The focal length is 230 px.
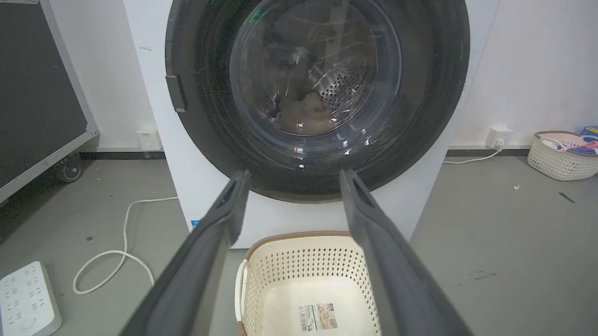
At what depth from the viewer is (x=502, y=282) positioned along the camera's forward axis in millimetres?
589

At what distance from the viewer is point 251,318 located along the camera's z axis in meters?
0.45

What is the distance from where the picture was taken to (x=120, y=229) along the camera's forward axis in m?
0.73

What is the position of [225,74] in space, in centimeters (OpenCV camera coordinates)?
(-12.8, -15.5, 40.4)

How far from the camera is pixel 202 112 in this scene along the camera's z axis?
1.328ft

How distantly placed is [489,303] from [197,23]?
868mm

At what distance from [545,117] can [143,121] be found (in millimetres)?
1913

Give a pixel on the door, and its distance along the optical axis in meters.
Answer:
(317,84), 0.446 meters

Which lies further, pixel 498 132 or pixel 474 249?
pixel 498 132

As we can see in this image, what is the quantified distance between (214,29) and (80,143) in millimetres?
992

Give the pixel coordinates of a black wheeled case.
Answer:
[37,93]

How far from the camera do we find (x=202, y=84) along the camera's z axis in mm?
385

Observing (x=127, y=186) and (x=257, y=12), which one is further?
(x=127, y=186)

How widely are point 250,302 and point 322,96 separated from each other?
17.42 inches

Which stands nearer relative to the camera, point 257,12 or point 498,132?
point 257,12

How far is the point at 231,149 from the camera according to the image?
443mm

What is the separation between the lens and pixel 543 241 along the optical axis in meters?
0.70

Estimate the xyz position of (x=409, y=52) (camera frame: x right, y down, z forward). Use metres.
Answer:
(0.181, -0.179, 0.365)

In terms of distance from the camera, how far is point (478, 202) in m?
0.86
